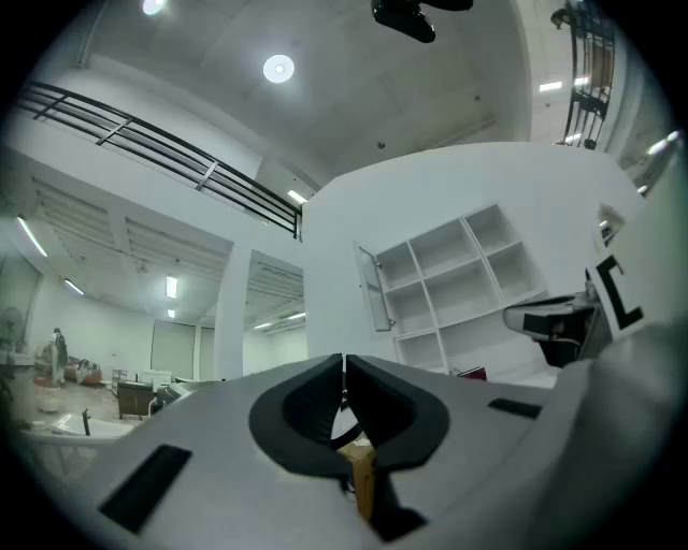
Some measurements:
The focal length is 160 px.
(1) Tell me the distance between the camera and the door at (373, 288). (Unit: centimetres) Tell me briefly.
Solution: About 104 cm.
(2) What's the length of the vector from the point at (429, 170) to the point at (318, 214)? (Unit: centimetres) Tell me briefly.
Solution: About 168 cm, straight-line.
